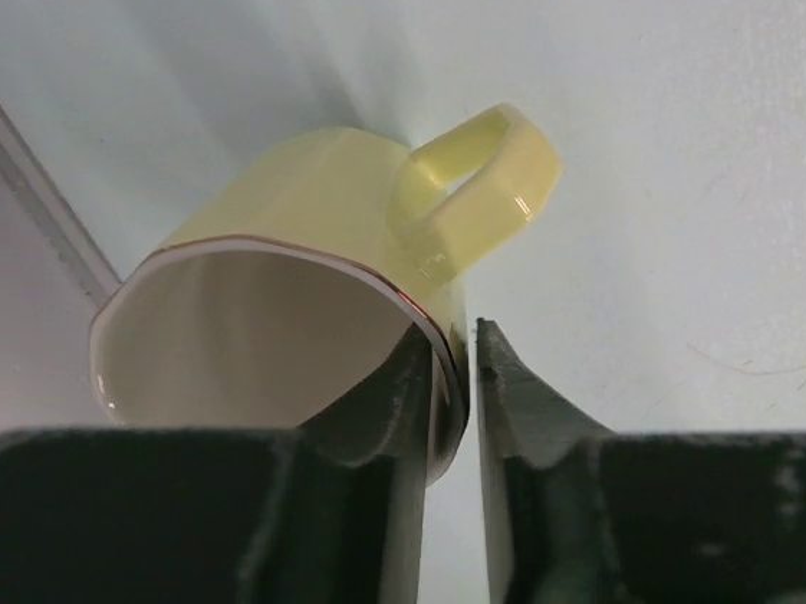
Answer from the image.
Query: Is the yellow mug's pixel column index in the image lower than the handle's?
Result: yes
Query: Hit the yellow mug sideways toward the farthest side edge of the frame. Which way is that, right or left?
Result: right
